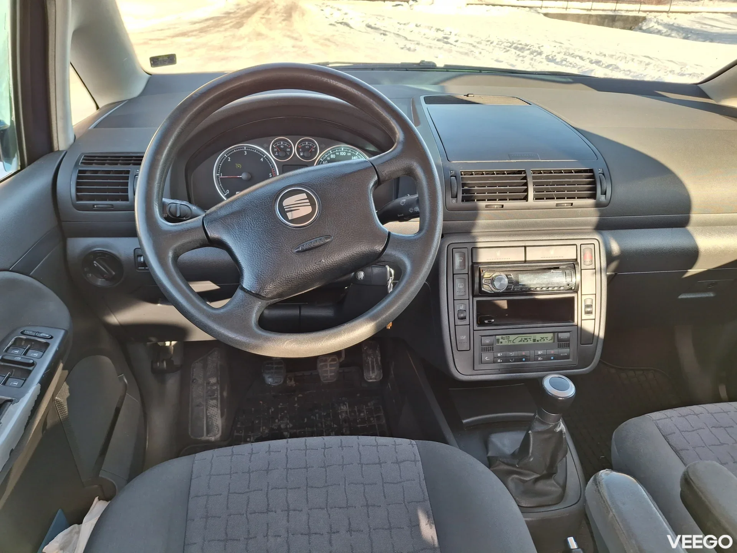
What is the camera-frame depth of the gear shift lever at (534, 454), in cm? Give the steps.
Edges: (548, 374), (533, 506)
Physical span across the line of sight ≈ 21.2 cm
Apparent span = sqrt((548 - 533)^2 + (506 - 374)^2) = 133 px
Focal length ≈ 530 px
Depth = focal length * physical span / apparent span = 530 * 21.2 / 133 = 84.5 cm
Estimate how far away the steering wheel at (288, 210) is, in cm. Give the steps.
Edges: (135, 210), (442, 210)
Physical span across the line of sight ≈ 40.1 cm
Apparent span = 442 - 135 = 307 px
Depth = focal length * physical span / apparent span = 530 * 40.1 / 307 = 69.2 cm
